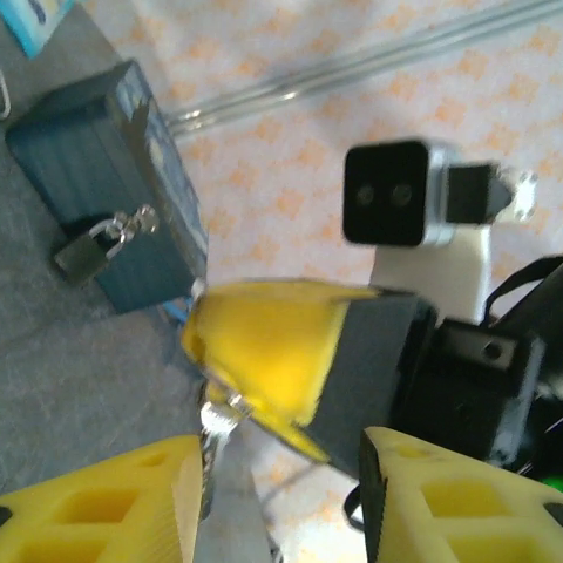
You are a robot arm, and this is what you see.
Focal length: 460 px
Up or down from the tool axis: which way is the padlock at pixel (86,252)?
down
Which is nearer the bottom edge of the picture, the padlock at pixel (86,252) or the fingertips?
the fingertips
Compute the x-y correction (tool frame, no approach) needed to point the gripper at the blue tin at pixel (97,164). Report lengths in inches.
5.0 in to the left, then 0.3 in up
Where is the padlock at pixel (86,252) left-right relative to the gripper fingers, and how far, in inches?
5.5 in to the left
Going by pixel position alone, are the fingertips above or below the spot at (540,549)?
above
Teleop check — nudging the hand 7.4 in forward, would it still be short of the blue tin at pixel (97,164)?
yes
